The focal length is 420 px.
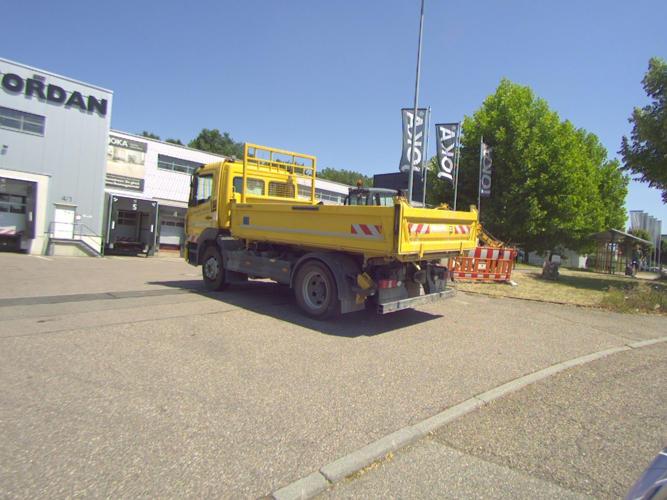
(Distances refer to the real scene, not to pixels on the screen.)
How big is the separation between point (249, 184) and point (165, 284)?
2.96 meters

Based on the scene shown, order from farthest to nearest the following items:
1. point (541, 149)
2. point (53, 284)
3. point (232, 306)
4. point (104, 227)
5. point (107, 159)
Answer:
point (107, 159), point (104, 227), point (541, 149), point (53, 284), point (232, 306)

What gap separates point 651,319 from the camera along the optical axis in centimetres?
817

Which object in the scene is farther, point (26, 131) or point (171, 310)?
point (26, 131)

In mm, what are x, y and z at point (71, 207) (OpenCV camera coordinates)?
(-17597, -2773, 28190)

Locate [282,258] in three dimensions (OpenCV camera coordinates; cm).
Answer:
(-92, 14, 766)

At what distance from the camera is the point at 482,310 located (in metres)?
8.14

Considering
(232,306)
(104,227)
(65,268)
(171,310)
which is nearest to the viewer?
(171,310)

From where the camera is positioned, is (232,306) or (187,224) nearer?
(232,306)

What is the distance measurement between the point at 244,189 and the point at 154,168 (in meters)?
31.8

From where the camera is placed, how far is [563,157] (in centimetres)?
2247

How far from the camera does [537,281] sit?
1278 centimetres

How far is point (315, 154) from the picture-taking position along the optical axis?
979 centimetres

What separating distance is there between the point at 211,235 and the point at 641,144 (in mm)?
14190

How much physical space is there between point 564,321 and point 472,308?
1.62 meters

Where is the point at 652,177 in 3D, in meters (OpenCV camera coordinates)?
(10.79, -2.36, 14.06)

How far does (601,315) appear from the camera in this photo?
330 inches

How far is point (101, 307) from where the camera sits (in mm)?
6739

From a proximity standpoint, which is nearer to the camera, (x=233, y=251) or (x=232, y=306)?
(x=232, y=306)

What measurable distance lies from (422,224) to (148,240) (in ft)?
102

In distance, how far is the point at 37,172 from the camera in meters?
26.7

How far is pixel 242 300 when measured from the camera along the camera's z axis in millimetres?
7867

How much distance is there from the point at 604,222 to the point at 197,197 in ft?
91.8
